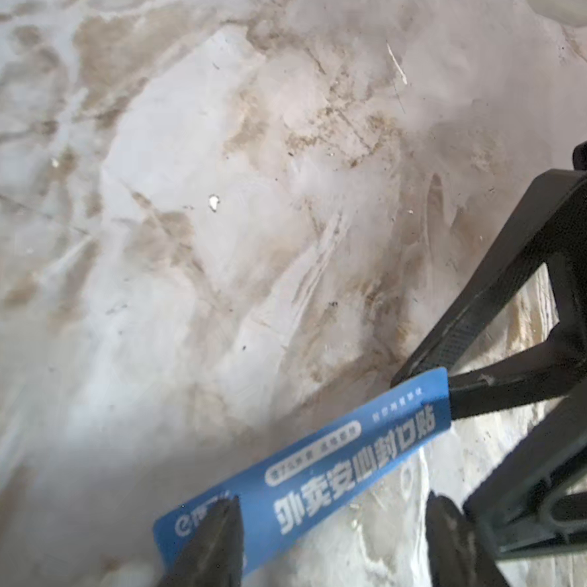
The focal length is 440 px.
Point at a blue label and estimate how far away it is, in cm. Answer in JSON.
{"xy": [301, 484], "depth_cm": 10.2}
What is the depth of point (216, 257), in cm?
11.4
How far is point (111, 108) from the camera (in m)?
0.109
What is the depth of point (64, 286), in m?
0.092
